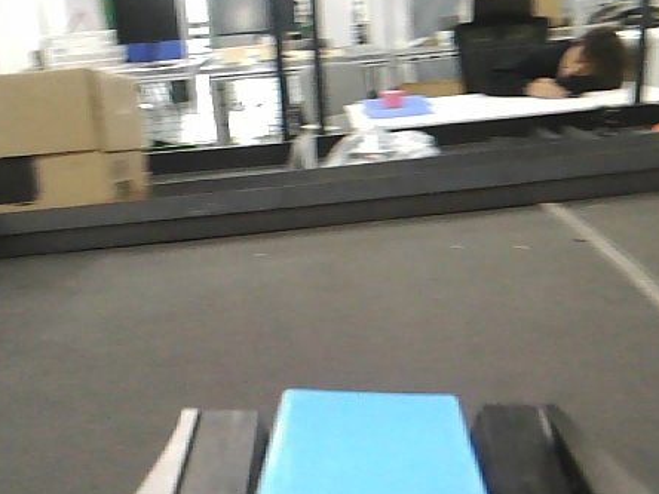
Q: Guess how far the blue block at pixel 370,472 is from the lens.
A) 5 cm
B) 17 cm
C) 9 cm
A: C
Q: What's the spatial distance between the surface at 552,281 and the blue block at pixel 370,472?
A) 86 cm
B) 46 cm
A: A
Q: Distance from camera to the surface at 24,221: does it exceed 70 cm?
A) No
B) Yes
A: B
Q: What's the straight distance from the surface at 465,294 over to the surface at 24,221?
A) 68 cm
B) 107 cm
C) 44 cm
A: A
